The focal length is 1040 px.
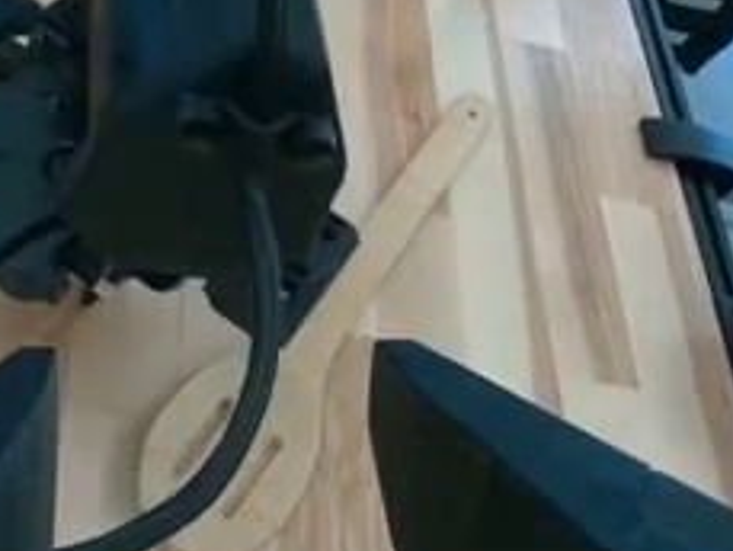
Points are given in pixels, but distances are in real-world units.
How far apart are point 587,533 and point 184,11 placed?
184 millimetres

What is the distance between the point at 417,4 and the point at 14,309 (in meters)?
0.309

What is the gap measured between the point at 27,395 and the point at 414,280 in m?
0.412

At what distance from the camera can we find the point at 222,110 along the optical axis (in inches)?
8.76

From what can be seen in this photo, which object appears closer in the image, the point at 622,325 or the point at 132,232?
the point at 132,232

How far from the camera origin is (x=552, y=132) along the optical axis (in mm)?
587

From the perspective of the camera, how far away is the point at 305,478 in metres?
0.418

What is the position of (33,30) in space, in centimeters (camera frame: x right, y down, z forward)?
(-11.4, -8.4, 33.9)

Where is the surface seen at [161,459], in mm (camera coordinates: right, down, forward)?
(-79, 71, 394)

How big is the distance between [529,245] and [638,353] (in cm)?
7.0

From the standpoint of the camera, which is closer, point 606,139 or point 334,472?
point 334,472

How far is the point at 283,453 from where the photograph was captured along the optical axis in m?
0.420

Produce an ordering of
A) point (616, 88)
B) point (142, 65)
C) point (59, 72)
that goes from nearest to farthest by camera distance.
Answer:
point (142, 65) → point (59, 72) → point (616, 88)

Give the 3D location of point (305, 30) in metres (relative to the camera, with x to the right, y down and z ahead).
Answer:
(-0.013, -0.053, 0.224)

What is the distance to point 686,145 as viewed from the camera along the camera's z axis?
613 mm

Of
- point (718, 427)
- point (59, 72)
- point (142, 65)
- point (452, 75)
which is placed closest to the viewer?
point (142, 65)

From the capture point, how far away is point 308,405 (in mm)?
436

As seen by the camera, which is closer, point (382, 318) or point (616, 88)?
point (382, 318)

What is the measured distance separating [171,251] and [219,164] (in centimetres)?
3.2

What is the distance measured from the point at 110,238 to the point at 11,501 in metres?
0.177

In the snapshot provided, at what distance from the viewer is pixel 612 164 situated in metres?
0.593

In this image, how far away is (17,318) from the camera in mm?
398

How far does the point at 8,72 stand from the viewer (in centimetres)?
33.5
